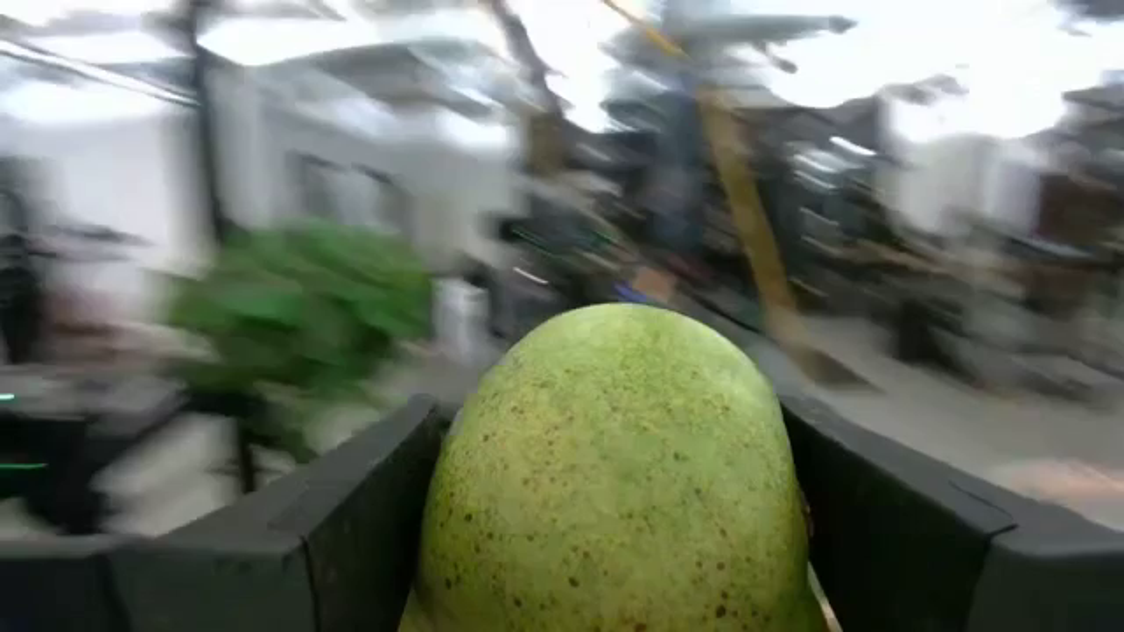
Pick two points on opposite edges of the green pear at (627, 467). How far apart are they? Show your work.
Actual size ≈ 5.3 cm
Endpoints: (436, 467), (794, 467)
Size in pixels = 794 - 436 = 358 px
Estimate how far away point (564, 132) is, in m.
4.16
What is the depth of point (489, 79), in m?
4.16
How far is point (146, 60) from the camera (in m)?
3.30
